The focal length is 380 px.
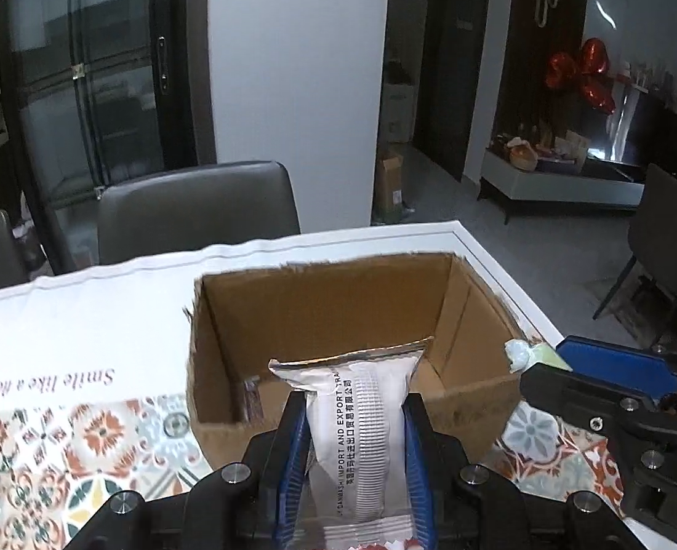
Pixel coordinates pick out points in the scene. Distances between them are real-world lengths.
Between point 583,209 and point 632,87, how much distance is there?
1.248m

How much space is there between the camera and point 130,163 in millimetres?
1258

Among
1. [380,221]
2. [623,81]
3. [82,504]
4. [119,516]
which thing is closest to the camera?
[119,516]

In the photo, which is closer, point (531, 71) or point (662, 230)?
point (662, 230)

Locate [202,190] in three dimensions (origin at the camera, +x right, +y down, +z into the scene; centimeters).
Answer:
(-23.8, -15.0, 62.2)

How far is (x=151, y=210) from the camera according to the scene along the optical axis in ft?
1.979

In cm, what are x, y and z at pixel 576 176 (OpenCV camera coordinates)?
(156.7, -69.2, 210.9)

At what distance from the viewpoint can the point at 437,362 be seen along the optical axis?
0.394 m

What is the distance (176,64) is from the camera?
1075 millimetres

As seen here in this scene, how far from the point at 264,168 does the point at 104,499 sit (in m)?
0.558

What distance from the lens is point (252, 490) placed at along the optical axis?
7.4cm

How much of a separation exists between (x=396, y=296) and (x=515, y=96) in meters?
2.392

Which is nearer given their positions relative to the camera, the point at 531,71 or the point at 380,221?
the point at 380,221

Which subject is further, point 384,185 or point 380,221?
point 380,221

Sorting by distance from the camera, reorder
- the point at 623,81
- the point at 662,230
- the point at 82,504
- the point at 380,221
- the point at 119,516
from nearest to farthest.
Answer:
1. the point at 119,516
2. the point at 82,504
3. the point at 662,230
4. the point at 380,221
5. the point at 623,81

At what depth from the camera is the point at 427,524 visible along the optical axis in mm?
69

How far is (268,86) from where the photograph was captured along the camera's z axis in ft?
3.746

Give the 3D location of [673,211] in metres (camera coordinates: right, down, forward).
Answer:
(1.177, -0.263, 0.937)

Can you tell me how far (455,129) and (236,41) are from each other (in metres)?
2.162

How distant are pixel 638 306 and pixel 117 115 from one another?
2.588 meters

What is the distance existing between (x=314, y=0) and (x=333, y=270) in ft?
3.688

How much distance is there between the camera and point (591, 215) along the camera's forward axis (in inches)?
98.99

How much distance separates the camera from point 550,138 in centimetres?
221.2
